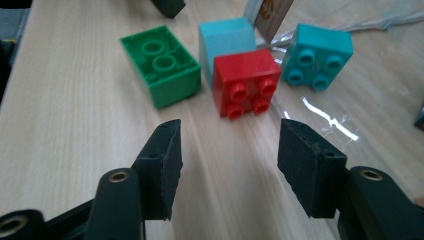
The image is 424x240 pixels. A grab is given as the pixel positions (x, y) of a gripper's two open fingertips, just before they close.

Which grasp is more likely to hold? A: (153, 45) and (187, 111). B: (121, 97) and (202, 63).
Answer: A

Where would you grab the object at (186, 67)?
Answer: [[103, 97], [180, 36]]

